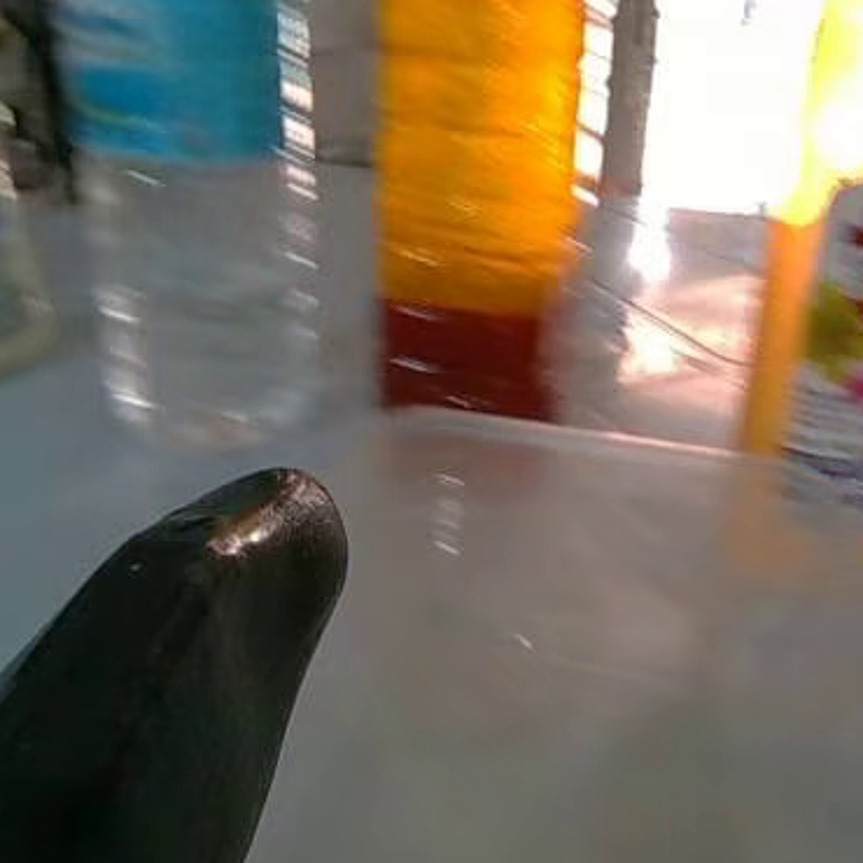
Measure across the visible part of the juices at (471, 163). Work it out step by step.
Real size ≈ 5.9 cm
Endpoints: (376, 163), (574, 163)
Apparent size = 574 - 376 = 198 px
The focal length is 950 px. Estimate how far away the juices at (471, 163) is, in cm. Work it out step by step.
Distance from the camera = focal length × real size / apparent size = 950 × 5.9 / 198 = 28.3 cm
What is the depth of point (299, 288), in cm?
30.9
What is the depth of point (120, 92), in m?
0.264
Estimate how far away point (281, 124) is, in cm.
27.8
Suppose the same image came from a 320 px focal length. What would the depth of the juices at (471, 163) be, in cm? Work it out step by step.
Distance from the camera = focal length × real size / apparent size = 320 × 5.9 / 198 = 9.5 cm
